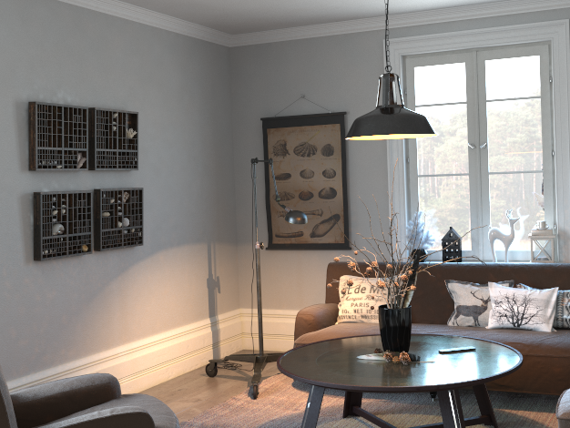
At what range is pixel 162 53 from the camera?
6178mm

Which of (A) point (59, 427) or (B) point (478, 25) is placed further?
(B) point (478, 25)

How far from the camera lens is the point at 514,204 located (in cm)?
610

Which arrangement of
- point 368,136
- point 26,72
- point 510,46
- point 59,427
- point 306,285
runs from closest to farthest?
1. point 59,427
2. point 368,136
3. point 26,72
4. point 510,46
5. point 306,285

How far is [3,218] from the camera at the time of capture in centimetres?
474

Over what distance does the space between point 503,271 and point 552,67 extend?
1.62m

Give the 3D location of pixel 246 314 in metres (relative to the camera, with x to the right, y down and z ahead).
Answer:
(-0.34, 0.88, 7.11)

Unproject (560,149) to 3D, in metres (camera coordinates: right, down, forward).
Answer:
(2.03, -0.47, 5.87)

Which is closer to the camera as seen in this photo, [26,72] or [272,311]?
[26,72]

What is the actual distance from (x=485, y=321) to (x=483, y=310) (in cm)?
8

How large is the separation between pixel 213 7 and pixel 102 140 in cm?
131

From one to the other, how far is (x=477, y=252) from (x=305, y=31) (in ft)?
7.57

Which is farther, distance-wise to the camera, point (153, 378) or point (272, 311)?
point (272, 311)

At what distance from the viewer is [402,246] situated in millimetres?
6454

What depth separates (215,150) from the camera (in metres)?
6.84

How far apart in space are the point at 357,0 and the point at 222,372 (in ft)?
9.77

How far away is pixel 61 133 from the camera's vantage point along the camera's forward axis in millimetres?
5091

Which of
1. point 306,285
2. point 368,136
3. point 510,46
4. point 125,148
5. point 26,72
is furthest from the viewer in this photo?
point 306,285

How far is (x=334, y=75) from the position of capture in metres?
6.65

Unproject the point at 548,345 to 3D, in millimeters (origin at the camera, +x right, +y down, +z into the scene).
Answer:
(1571, 784, 4760)

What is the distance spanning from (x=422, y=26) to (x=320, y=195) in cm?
159

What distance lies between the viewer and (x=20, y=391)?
384 cm

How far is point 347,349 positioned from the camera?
4575mm
